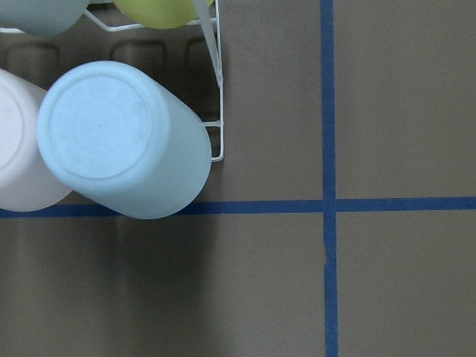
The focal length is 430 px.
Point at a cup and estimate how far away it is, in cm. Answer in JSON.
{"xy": [119, 139], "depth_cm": 17.5}
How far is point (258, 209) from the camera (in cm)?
33.3
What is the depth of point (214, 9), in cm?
33.5
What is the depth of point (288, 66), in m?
0.333
